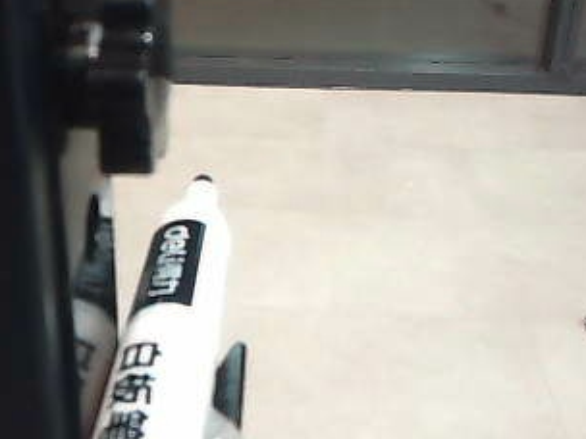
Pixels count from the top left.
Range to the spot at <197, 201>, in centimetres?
About 16.4 centimetres.
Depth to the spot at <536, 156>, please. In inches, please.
About 81.3 inches.
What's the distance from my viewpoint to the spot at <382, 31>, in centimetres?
About 224.4 centimetres.
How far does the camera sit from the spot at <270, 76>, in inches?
About 88.7 inches.
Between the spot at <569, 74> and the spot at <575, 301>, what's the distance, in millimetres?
About 922 millimetres.
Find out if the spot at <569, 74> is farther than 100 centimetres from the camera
Yes.
